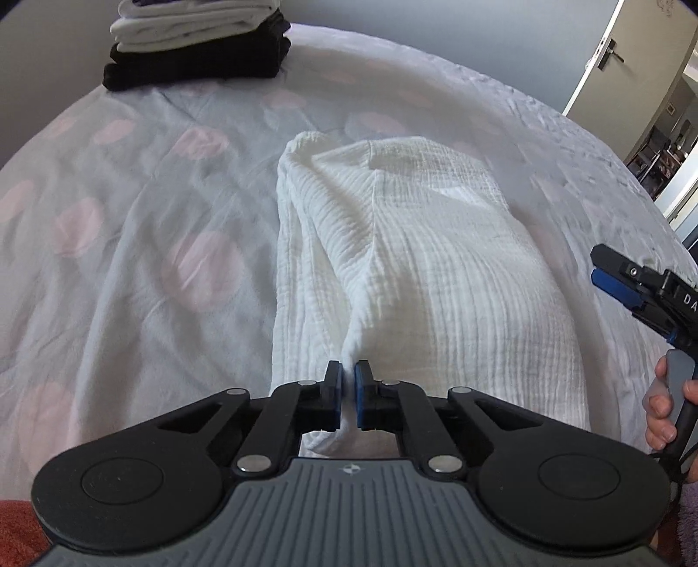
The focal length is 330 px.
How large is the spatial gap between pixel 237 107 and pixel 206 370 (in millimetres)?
371

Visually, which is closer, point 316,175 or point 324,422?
point 324,422

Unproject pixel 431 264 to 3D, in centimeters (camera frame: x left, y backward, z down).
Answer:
(-4.9, -19.4, -1.6)

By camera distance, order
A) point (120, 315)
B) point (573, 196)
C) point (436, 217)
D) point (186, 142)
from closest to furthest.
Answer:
point (120, 315)
point (436, 217)
point (186, 142)
point (573, 196)

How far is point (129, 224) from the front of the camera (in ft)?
0.76

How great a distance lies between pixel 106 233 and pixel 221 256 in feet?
0.38

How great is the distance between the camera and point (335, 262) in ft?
0.66

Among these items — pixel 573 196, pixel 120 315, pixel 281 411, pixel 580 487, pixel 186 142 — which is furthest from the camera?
pixel 573 196

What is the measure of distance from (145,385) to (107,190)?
21.5 cm

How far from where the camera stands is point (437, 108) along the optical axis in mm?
532

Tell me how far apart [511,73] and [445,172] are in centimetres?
188.1

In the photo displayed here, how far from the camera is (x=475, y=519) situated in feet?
0.14

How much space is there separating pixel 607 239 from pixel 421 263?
1.624 feet

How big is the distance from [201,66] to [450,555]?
0.61 m

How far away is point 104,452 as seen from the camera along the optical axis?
5.1cm

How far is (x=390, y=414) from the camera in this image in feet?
0.32

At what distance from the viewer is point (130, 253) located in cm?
21.7

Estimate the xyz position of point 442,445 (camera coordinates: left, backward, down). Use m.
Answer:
(-0.021, -0.066, 0.035)

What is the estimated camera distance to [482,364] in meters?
0.18

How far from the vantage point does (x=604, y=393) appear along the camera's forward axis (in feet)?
0.83

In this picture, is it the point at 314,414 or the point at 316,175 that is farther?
the point at 316,175

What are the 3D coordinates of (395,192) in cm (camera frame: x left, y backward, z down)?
(-3.8, -26.2, -8.3)

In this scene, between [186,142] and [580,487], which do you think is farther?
[186,142]
